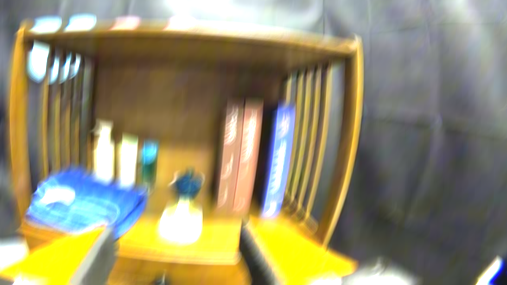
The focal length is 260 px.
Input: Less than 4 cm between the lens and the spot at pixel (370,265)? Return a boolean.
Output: false
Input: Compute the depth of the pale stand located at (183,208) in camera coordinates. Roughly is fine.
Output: 43 cm
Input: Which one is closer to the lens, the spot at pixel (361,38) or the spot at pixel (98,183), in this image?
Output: the spot at pixel (98,183)
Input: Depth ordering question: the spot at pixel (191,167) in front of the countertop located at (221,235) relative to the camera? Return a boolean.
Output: false
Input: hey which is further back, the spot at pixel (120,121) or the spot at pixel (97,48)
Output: the spot at pixel (120,121)
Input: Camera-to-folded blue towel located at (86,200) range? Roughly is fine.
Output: 37 cm
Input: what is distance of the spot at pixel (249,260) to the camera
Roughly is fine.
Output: 12 cm
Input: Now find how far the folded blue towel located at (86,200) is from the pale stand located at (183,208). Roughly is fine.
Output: 17 cm
